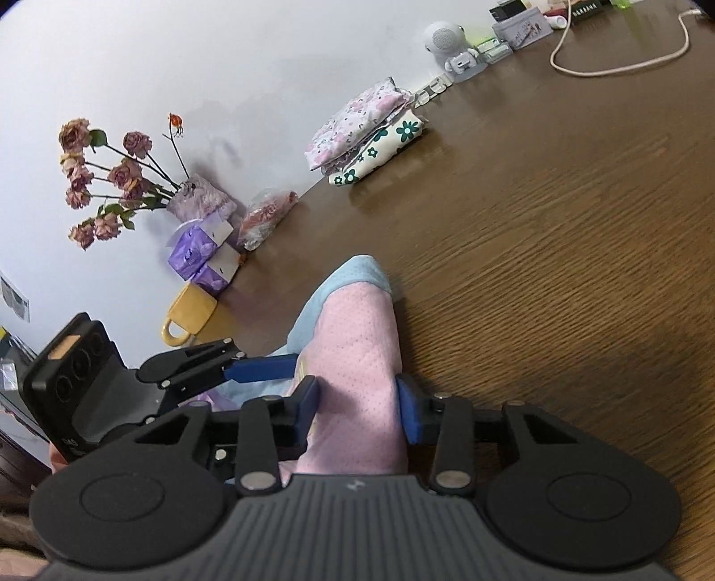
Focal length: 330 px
- Check if the yellow mug near x=188, y=320 is closer to camera than the point at x=389, y=360.
A) No B) Yes
- A
- Next: the point at x=208, y=337 or the point at x=508, y=199, which is closer to the camera?
A) the point at x=208, y=337 B) the point at x=508, y=199
- B
- Is the point at x=494, y=94 less than 0.76 metres from the camera?
A) Yes B) No
- A
- is the point at x=150, y=304 nearer to camera compared to the point at x=352, y=237
A) No B) Yes
- A
- Report the depth value at the point at x=329, y=434.
A) 0.126 metres B) 0.247 metres
- A
- Distance between the point at x=150, y=304 and the yellow mug near x=188, y=320 please
A) 0.366 metres B) 2.732 metres C) 1.399 metres D) 0.716 metres
- D
